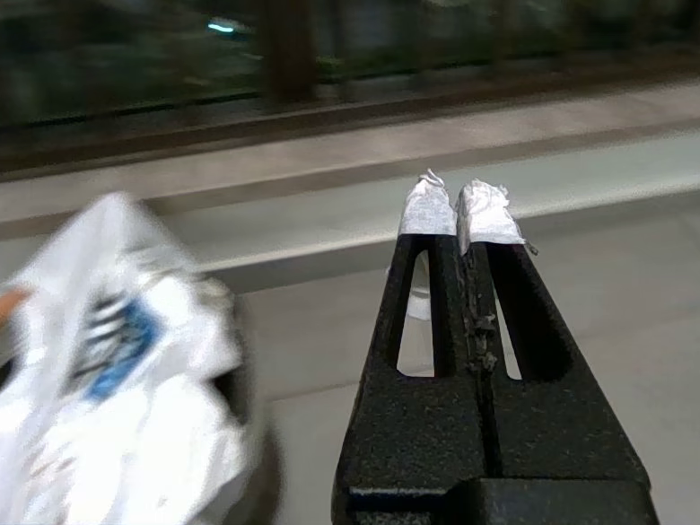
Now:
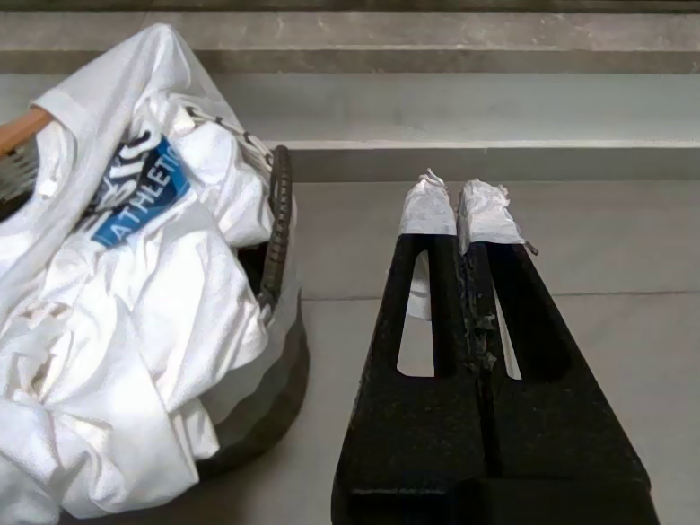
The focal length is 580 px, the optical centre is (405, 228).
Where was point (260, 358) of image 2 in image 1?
[242, 470]
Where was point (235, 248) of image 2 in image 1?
[209, 380]
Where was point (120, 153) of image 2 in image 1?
[93, 315]
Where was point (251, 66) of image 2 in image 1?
[192, 205]
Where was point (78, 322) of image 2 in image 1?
[84, 471]
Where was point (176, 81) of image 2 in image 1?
[132, 240]
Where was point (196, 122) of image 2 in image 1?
[155, 275]
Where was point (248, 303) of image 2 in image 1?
[227, 430]
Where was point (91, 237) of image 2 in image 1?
[83, 395]
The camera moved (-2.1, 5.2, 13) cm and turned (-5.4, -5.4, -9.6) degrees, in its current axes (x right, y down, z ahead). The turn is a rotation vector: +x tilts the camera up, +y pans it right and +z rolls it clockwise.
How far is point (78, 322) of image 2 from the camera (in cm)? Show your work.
In image 1: (84, 471)
Lens distortion: small
Corrected for the turn = (84, 471) rotated by (5.4, 5.4, 9.6) degrees = (132, 352)
Disparity in x = 132 - 78 = 54 px
Pixels from centre = 132 - 405 = -273 px
Depth = (focal length · move right - pixels from centre · move ahead) / disparity = (580 · (-2.1) - (-273) · 13) / 54 = (-1218 - (-3549)) / 54 = 2331 / 54 = 43.2 cm
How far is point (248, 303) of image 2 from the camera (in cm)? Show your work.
In image 1: (227, 430)
Lens distortion: small
Corrected for the turn = (227, 430) rotated by (5.4, 5.4, 9.6) degrees = (264, 340)
Disparity in y = 340 - 303 = 37 px
Pixels from centre = 340 - 228 = 112 px
Depth = (focal length · move down - pixels from centre · move ahead) / disparity = (580 · 5.2 - 112 · 13) / 37 = (3016 - 1456) / 37 = 1560 / 37 = 42.2 cm
